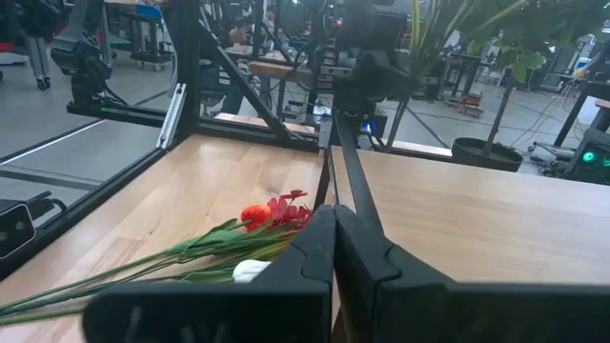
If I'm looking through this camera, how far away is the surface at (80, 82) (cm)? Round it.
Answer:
66 centimetres
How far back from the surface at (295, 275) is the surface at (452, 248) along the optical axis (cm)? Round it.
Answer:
12 centimetres
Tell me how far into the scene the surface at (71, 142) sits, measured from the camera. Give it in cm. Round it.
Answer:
225 centimetres
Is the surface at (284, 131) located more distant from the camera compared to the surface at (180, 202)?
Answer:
yep
